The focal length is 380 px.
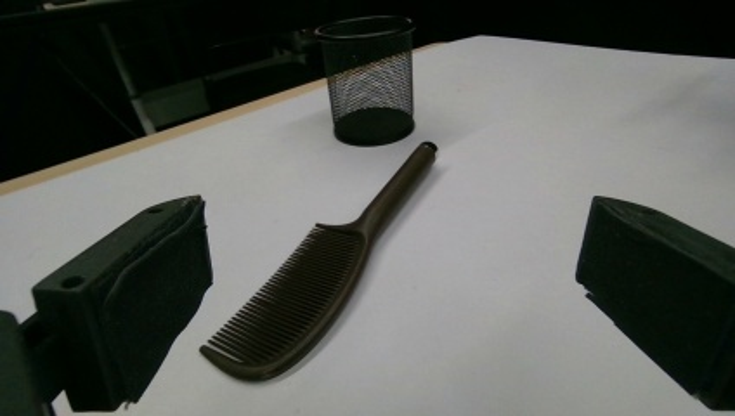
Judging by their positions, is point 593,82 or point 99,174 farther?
point 593,82

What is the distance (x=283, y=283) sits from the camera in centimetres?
21.2

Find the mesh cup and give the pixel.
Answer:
(370,78)

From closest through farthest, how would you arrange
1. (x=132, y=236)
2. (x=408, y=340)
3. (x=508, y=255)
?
(x=132, y=236), (x=408, y=340), (x=508, y=255)

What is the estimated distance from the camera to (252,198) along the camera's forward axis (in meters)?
0.298

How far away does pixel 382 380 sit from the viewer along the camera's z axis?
165 millimetres

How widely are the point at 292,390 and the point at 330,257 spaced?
0.077 meters

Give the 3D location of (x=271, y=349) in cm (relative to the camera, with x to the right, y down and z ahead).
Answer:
(-4.6, 6.8, 18.0)

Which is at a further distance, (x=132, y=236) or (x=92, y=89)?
(x=92, y=89)

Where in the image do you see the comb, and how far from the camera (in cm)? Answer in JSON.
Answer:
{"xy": [319, 279], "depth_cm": 20.8}

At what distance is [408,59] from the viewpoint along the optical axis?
335mm

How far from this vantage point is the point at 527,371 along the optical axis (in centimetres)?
16.3

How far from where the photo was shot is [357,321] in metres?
0.193

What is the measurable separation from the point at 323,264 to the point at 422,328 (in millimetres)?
67

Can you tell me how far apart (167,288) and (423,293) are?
15.1cm

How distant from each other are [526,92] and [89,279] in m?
0.463

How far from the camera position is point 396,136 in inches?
14.08

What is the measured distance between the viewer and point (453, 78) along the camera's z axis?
500 mm

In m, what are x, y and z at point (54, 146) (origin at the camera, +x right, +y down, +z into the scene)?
(-1.127, -0.222, 1.343)
